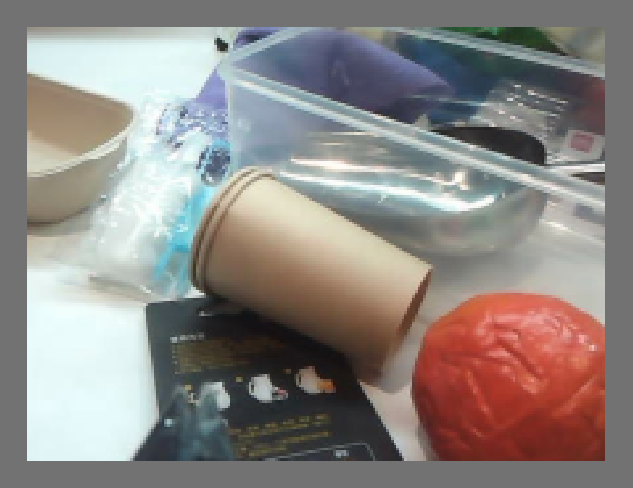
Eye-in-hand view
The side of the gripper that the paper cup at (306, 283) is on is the right.
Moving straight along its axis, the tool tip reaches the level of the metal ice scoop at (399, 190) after 18.7 cm.
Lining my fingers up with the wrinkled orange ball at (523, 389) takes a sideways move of 9.7 cm to the right.
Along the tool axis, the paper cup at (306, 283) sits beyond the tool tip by 14.2 cm.
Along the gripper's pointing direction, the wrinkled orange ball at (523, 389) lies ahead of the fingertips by 7.4 cm.
